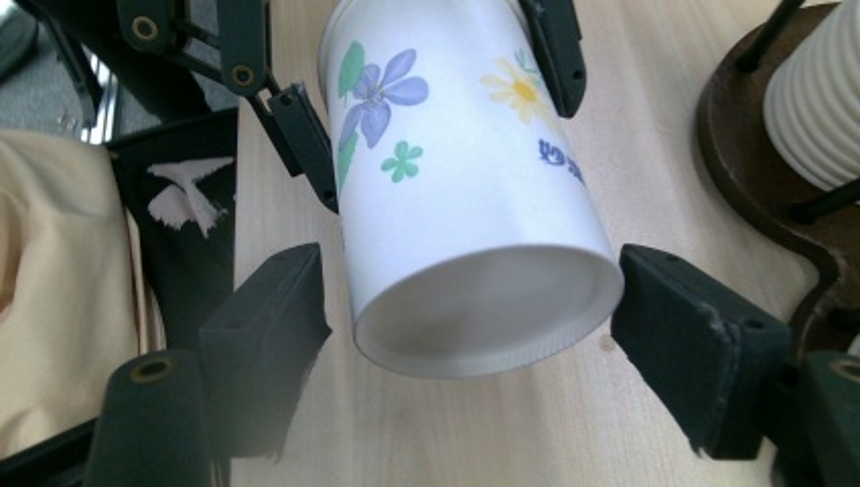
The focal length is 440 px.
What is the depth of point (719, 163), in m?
0.17
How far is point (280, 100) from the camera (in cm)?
11.0
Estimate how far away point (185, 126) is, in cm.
41.1
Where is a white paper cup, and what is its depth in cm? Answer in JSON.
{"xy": [481, 268], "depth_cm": 7.6}
